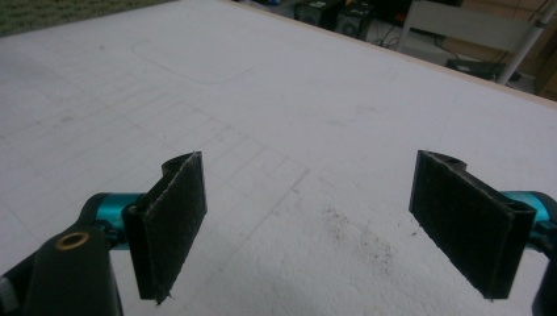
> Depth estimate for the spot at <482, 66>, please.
193.1 centimetres
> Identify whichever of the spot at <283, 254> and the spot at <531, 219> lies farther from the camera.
the spot at <283, 254>
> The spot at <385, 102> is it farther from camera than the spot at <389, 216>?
yep
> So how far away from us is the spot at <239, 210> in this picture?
18.0 centimetres
